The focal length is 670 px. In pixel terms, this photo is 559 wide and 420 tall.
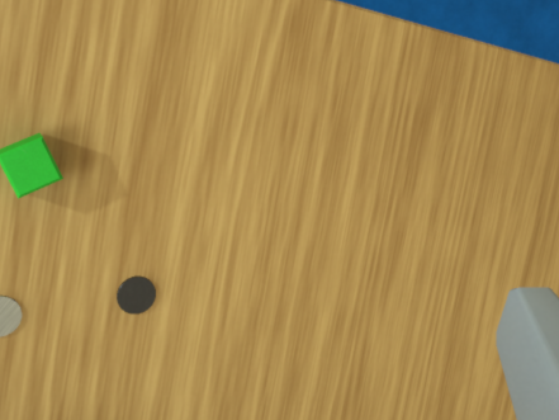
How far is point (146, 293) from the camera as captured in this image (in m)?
0.363

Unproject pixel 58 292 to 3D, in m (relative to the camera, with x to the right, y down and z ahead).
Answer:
(-0.113, 0.042, 0.346)

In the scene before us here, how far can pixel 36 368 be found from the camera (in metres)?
0.349

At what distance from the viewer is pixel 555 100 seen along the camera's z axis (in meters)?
0.456

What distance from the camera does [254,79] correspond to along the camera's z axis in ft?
1.198

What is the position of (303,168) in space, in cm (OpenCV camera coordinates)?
(1.4, -2.5, 38.8)

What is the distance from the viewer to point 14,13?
12.27 inches

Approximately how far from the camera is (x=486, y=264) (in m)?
0.459

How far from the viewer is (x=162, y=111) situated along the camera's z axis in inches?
13.72

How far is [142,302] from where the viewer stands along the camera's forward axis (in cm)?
36.3
